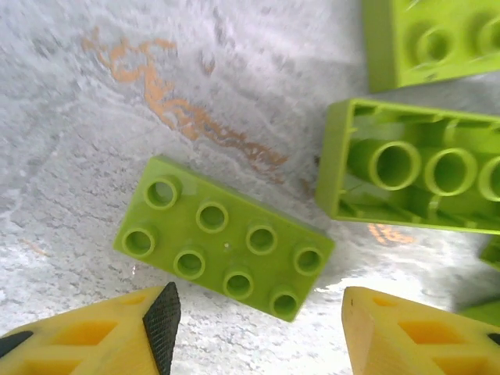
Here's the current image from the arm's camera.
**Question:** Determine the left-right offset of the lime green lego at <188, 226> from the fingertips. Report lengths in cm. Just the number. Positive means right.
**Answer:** -2.1

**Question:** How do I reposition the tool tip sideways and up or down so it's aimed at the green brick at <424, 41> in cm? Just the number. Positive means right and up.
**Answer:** 4.1, 7.2

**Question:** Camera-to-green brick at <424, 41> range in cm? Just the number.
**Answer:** 7.6

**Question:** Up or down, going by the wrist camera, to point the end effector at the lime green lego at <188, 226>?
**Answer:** up

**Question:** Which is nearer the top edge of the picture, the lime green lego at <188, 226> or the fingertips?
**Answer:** the lime green lego at <188, 226>

